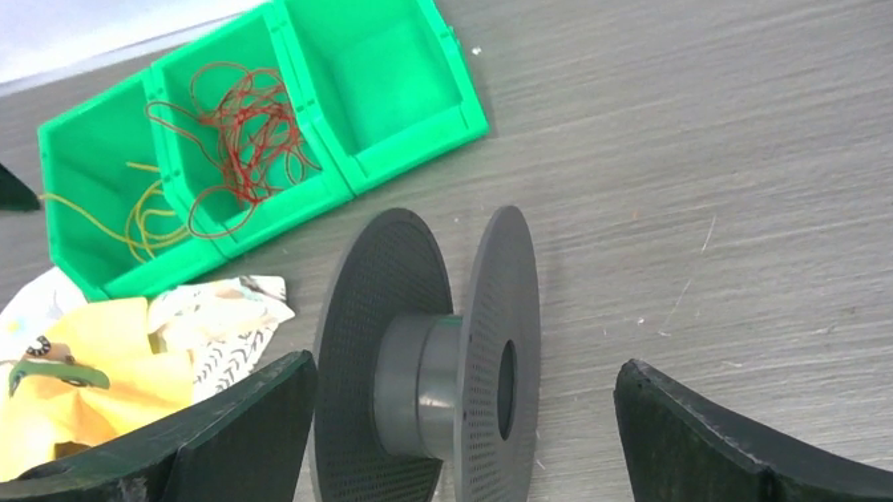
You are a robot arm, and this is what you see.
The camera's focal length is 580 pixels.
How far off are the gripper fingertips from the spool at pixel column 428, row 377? Right now, the spool at pixel column 428, row 377 is 14.2 cm from the gripper tips.
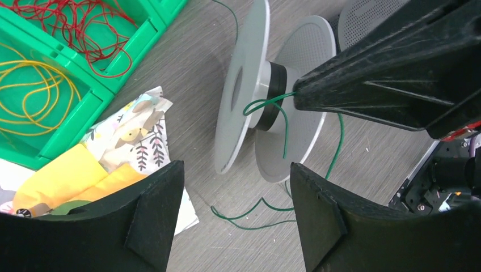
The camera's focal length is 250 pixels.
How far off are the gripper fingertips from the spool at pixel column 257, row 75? Right now, the spool at pixel column 257, row 75 is 7.9 cm from the gripper tips.
